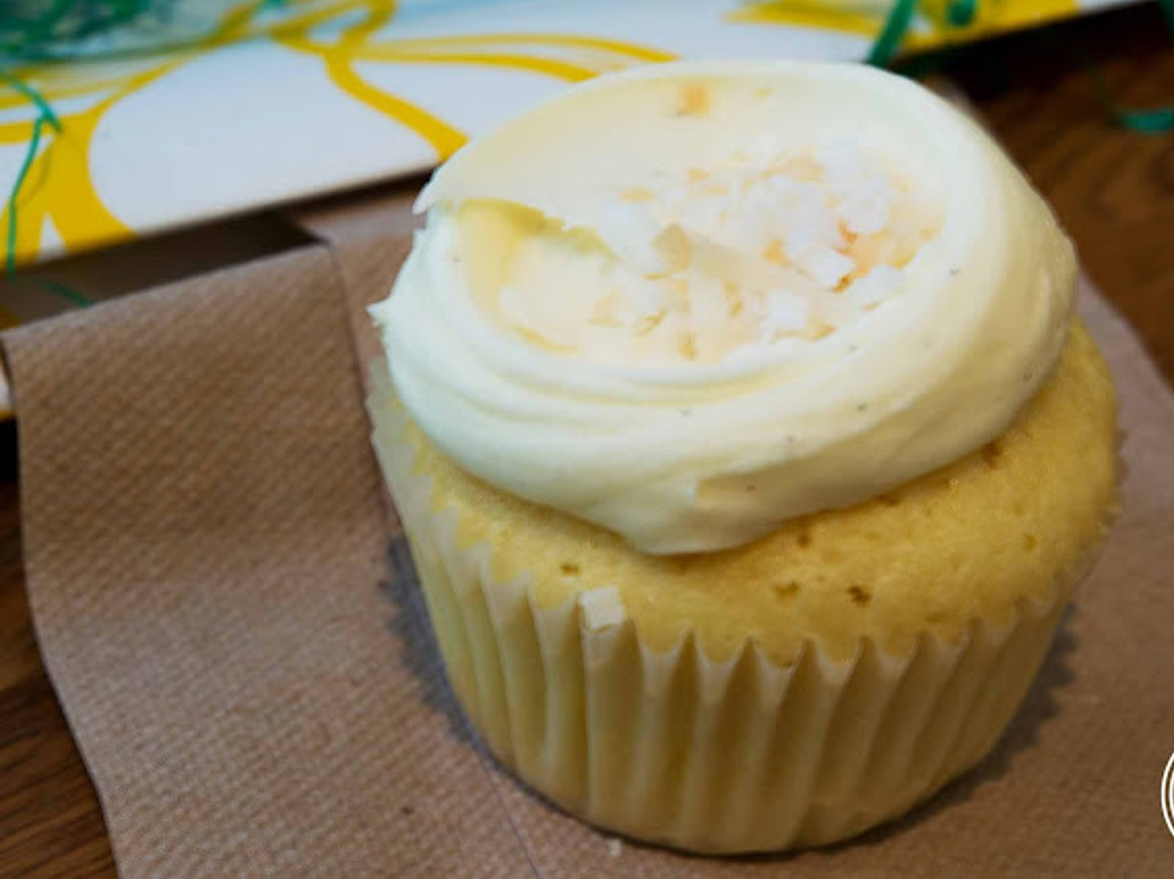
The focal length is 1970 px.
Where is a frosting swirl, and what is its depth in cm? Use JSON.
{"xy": [780, 322], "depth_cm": 17.9}
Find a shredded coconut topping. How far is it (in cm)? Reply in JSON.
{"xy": [721, 261], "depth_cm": 18.2}
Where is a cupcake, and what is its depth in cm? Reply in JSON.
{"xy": [741, 446], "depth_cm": 17.0}
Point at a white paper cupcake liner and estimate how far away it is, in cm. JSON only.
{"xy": [702, 708], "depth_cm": 18.5}
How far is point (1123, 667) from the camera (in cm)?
22.0
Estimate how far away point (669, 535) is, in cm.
17.4
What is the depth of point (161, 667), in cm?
21.6
